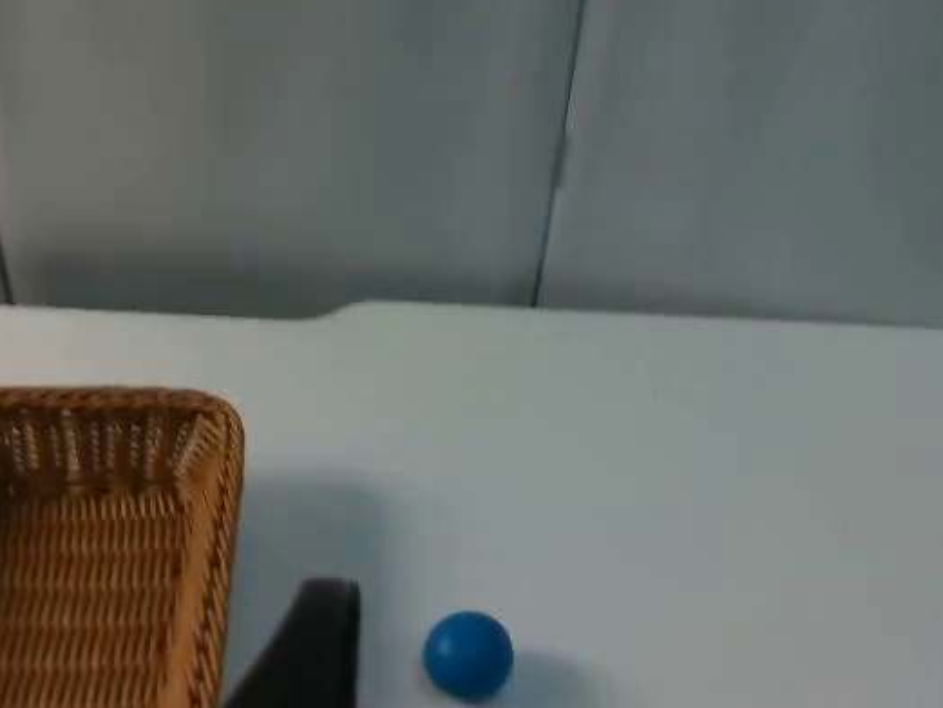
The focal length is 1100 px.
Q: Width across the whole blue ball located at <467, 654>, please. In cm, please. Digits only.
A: 4.3
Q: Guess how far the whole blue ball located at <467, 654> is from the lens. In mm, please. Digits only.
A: 519
